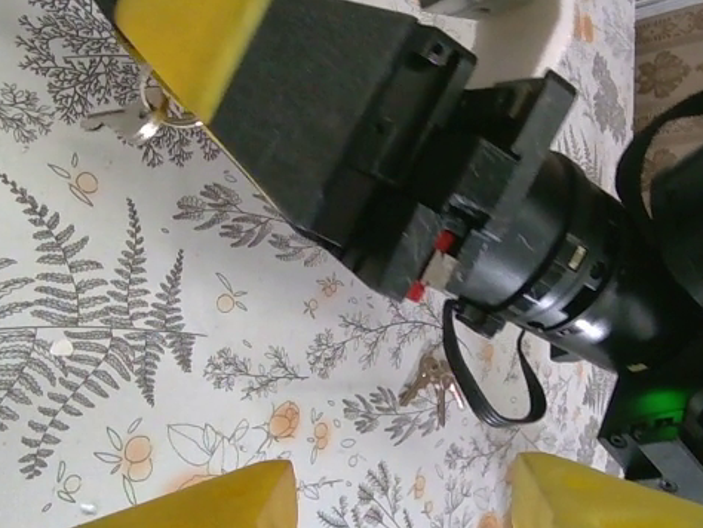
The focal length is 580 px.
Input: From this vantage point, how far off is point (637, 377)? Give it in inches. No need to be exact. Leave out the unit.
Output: 8
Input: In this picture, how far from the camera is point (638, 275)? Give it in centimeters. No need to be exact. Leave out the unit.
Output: 18
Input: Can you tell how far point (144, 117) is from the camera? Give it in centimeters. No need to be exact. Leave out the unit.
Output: 23
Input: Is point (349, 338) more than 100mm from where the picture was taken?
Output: yep
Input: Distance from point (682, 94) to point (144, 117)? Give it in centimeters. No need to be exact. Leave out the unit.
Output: 77
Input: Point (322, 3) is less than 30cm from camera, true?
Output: yep
